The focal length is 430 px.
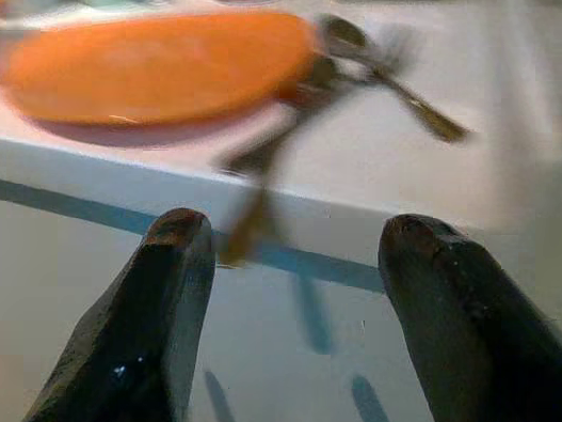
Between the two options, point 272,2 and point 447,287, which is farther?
point 272,2

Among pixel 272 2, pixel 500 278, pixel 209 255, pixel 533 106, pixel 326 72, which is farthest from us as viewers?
pixel 272 2

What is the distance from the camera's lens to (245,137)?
217 millimetres

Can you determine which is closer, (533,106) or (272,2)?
(533,106)

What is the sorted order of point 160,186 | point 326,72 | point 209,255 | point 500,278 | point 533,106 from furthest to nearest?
point 326,72 → point 160,186 → point 533,106 → point 209,255 → point 500,278

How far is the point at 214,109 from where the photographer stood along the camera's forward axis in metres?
0.22

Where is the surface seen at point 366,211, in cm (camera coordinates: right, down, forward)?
(3.4, 0.0, 17.5)

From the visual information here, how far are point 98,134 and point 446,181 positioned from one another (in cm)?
17.4

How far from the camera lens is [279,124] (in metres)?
0.23

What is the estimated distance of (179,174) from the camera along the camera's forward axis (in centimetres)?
20.0

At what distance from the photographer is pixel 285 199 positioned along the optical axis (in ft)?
0.61

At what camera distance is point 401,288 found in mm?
95

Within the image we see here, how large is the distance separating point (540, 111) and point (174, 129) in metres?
0.16

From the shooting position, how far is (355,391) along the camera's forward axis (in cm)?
28.6

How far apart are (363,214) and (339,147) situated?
44mm

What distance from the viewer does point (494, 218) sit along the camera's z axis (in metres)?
0.16

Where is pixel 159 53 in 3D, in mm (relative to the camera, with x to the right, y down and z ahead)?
(-85, -110, 293)

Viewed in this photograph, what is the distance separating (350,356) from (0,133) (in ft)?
0.79

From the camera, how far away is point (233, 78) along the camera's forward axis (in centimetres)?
24.3

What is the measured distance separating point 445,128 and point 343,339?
0.425 ft

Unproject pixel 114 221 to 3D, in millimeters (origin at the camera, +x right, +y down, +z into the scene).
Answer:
(-103, 6, 263)

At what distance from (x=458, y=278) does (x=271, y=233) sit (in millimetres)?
133

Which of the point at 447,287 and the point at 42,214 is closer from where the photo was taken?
the point at 447,287
